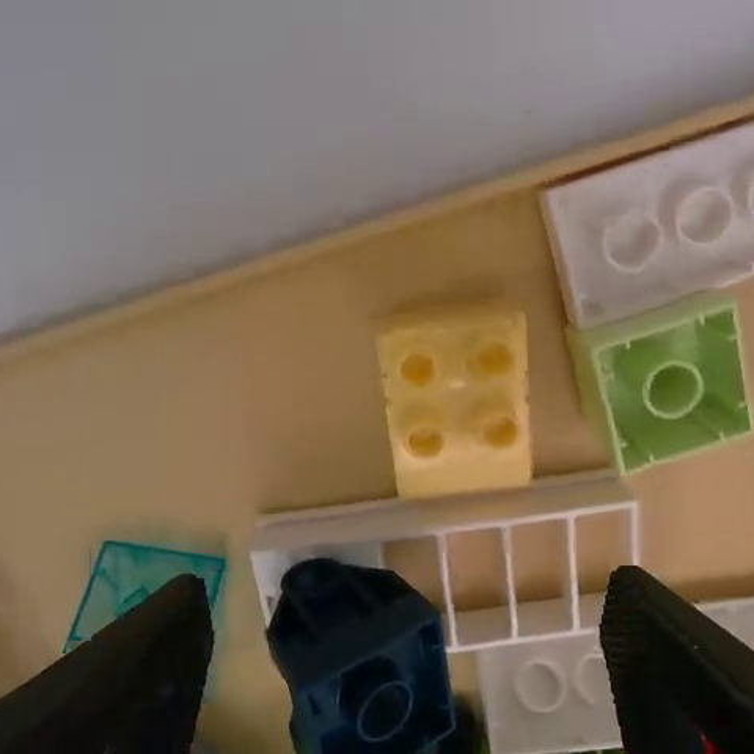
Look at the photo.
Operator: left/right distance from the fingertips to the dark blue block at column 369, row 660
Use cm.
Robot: Left by 0.8 cm.
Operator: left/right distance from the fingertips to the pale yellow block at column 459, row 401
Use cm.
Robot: Right by 1.1 cm.
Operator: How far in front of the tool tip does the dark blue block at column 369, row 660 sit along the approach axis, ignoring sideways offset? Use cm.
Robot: Approx. 1.9 cm.
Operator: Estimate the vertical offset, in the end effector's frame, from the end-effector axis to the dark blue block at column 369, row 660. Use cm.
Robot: Down by 3.6 cm.
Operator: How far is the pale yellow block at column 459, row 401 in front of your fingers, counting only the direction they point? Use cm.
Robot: Approx. 5.2 cm.
